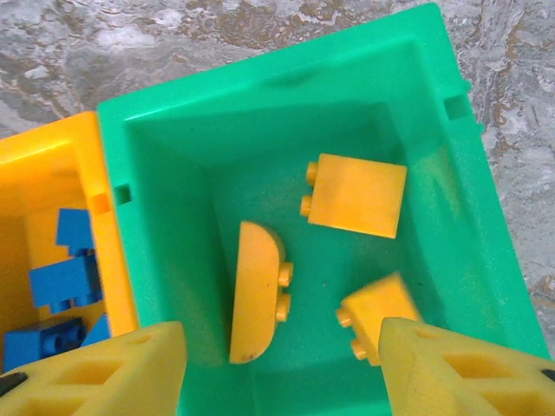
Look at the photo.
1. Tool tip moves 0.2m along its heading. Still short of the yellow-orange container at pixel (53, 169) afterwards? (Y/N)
N
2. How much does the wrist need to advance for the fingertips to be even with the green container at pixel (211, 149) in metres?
About 0.086m along the axis.
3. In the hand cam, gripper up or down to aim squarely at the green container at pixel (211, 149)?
Up in the wrist-cam view.
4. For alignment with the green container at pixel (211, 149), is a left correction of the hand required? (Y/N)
Y
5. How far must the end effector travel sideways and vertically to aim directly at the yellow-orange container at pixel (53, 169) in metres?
0.096m to the left and 0.027m up, then it's aligned.
